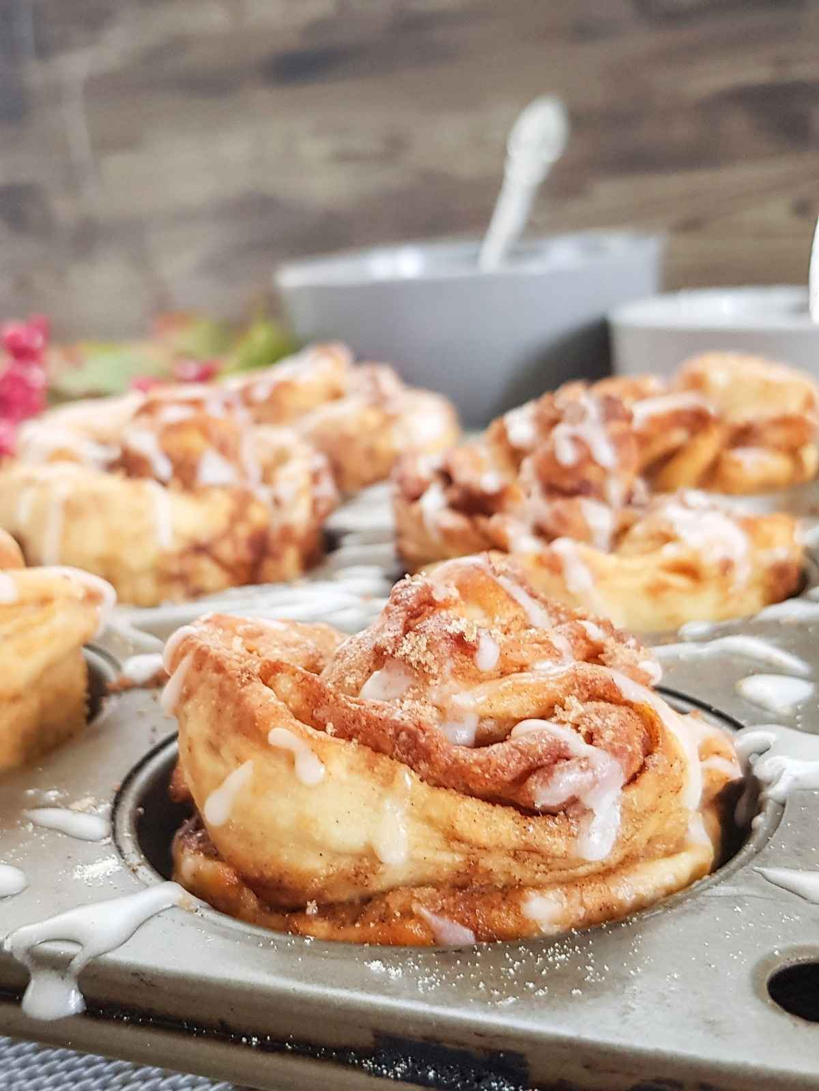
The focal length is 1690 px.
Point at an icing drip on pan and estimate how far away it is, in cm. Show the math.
Location: (738, 649)
Edge pixels: (654, 648), (809, 665)
Apparent size = sqrt((809 - 654)^2 + (665 - 648)^2) = 156 px
True size ≈ 2.7 cm
Distance = focal length * true size / apparent size = 1690 * 2.7 / 156 = 29.2 cm
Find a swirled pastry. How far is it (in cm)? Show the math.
Location: (440, 770)
Edge pixels: (183, 757), (737, 774)
Apparent size = sqrt((737 - 183)^2 + (774 - 757)^2) = 554 px
True size ≈ 7.8 cm
Distance = focal length * true size / apparent size = 1690 * 7.8 / 554 = 23.8 cm
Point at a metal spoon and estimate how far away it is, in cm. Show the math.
Location: (524, 174)
Edge pixels: (487, 267), (555, 97)
Apparent size = sqrt((555 - 487)^2 + (267 - 97)^2) = 183 px
True size ≈ 5.4 cm
Distance = focal length * true size / apparent size = 1690 * 5.4 / 183 = 49.9 cm
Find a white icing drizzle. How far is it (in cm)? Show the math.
Location: (671, 725)
Edge pixels: (609, 667), (701, 796)
Apparent size = sqrt((701 - 609)^2 + (796 - 667)^2) = 158 px
True size ≈ 2.3 cm
Distance = focal length * true size / apparent size = 1690 * 2.3 / 158 = 24.6 cm
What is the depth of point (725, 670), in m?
0.286
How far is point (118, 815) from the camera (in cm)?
25.8
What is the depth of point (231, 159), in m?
0.573
